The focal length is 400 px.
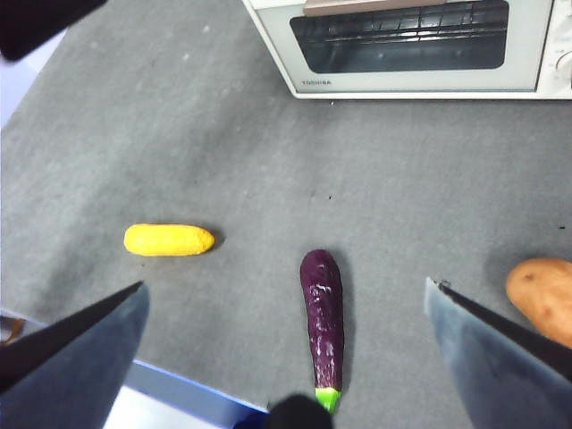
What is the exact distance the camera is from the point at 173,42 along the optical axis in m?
0.775

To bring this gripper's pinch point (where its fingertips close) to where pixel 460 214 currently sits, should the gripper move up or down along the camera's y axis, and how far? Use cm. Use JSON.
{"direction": "up", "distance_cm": 2.4}

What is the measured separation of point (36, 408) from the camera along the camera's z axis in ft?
0.257

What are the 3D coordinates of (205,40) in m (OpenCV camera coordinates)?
(-0.162, -0.318, 0.744)

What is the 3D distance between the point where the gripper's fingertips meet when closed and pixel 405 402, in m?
0.315

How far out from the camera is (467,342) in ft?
0.358

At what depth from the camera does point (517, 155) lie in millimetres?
451

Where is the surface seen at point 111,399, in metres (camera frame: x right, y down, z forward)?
(-0.048, 0.049, 0.107)

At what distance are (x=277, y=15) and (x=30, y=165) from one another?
586 millimetres

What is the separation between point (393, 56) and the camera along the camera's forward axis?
1.519 ft

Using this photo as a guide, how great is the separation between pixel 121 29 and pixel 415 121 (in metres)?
0.685

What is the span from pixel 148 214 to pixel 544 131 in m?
0.530

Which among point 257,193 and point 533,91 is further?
point 257,193

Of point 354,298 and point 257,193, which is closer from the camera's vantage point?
point 354,298

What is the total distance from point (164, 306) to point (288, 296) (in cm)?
17.3

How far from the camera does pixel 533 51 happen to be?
394 millimetres

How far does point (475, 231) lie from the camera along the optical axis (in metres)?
0.432

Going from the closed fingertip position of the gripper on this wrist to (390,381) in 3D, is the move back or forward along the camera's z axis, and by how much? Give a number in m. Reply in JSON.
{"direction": "forward", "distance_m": 0.265}

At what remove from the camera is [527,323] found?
380 millimetres

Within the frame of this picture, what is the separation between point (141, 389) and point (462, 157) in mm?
475

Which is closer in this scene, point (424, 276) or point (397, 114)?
point (424, 276)

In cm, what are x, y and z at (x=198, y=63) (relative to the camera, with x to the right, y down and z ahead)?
(-16.8, -26.6, 72.0)

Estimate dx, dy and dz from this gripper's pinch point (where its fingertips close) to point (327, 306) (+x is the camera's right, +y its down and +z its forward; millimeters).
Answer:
(36, 70, 283)

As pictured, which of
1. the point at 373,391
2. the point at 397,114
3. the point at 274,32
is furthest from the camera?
the point at 397,114

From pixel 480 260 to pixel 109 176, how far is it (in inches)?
22.53

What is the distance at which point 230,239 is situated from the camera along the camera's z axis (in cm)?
53.7

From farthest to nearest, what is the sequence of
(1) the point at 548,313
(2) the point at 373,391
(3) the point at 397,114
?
(3) the point at 397,114
(2) the point at 373,391
(1) the point at 548,313
